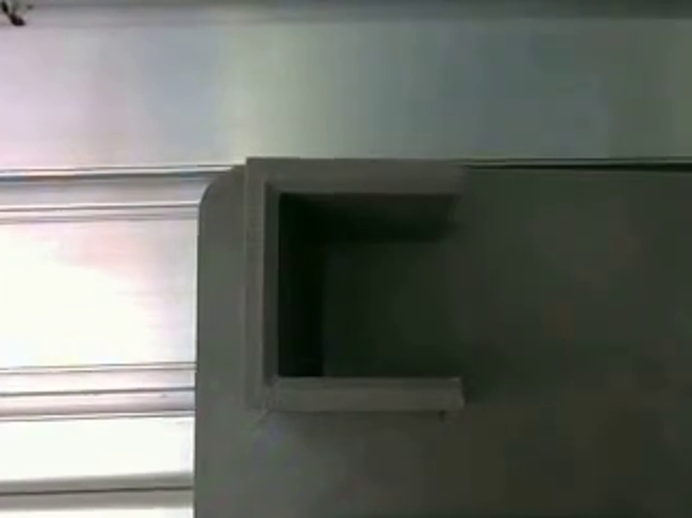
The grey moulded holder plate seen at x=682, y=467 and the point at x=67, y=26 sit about fifteen centimetres from each other.
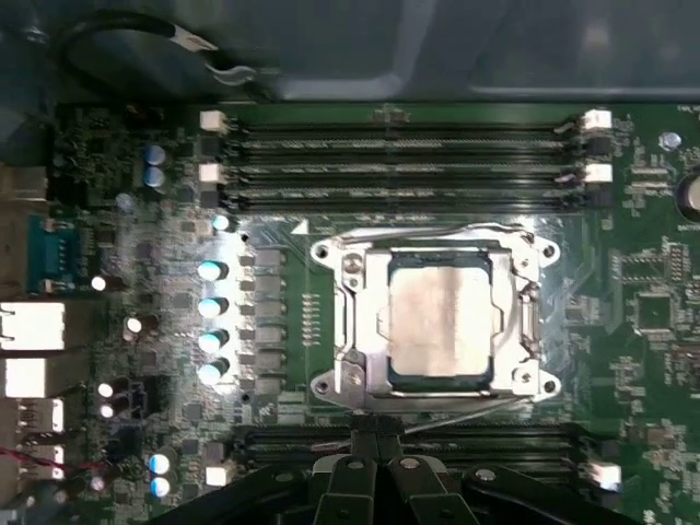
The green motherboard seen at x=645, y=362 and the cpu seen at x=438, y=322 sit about nine centimetres from each other.
